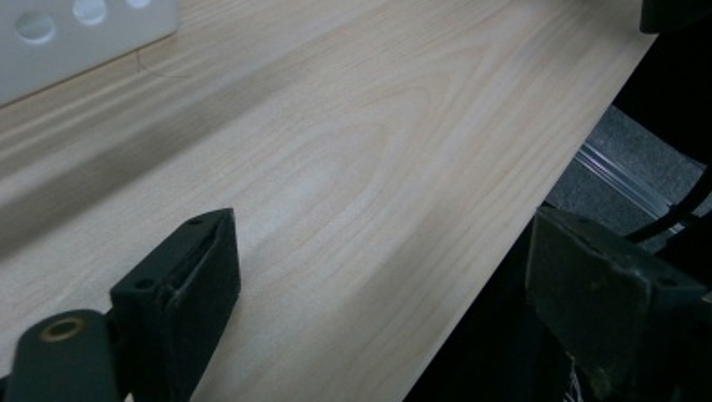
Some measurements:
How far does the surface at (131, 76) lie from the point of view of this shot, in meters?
Estimated at 0.127 m.

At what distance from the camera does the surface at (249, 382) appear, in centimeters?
Maybe 9.3 cm.

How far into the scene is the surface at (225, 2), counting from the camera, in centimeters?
The depth is 15.7 cm.

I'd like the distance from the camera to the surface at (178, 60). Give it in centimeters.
That's 13.6 cm.

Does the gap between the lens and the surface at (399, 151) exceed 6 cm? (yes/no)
yes

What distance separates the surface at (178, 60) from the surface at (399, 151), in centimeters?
Straight line: 8.4 cm.

